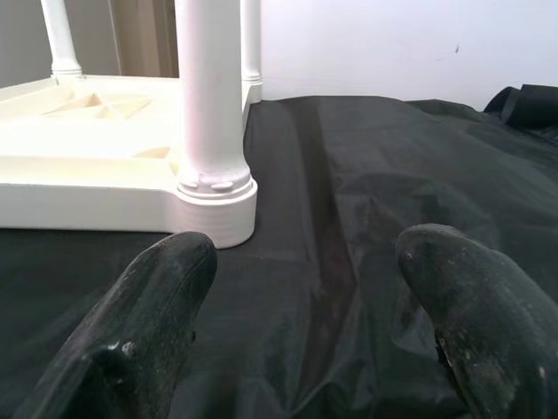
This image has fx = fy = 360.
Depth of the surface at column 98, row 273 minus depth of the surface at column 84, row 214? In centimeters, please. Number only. -3.0
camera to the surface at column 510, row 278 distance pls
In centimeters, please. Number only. 6.7
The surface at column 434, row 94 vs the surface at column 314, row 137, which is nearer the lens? surface at column 314, row 137
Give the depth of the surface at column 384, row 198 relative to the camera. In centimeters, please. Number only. 25.5
